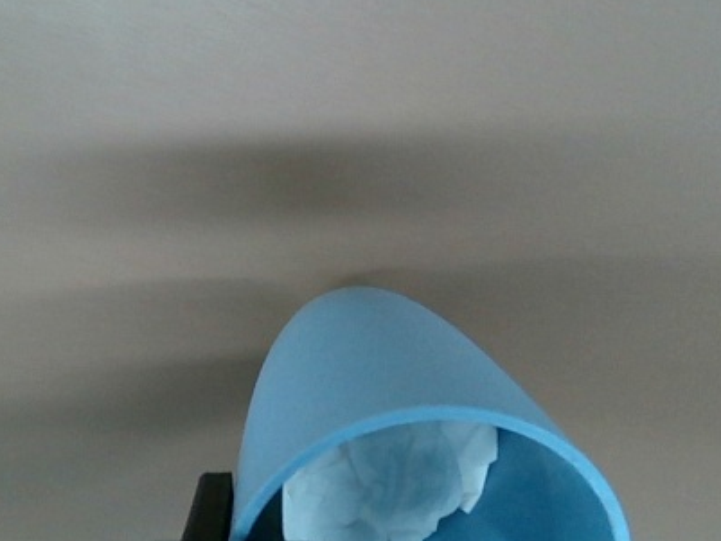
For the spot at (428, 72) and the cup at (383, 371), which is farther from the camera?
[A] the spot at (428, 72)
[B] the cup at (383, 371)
A

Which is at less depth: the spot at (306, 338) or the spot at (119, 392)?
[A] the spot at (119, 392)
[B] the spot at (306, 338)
B

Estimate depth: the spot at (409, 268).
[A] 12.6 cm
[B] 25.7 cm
B

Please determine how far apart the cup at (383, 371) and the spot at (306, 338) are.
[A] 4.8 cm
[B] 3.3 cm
A

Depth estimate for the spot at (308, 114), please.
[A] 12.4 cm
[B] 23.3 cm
B

